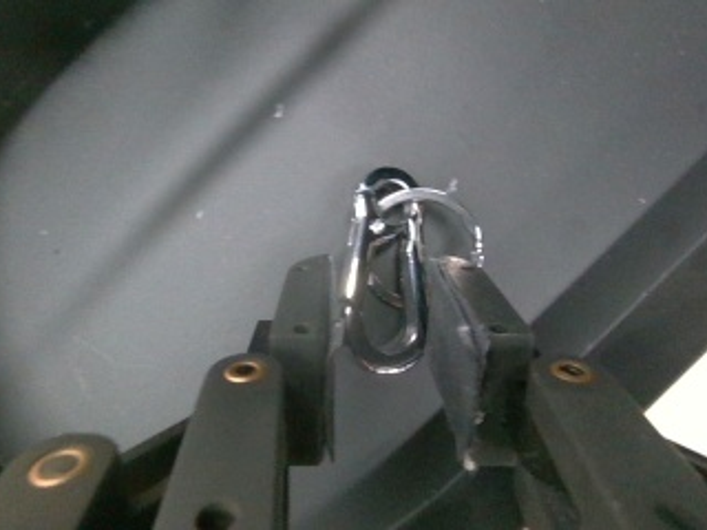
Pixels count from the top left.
**Please report the distance between the lens and the silver carabiner. Report lengths in cm.**
10.2 cm

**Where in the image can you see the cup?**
Not found

**what's the real distance the surface at (149, 129) to the surface at (166, 274)
Report lengths in cm.**
3.7 cm

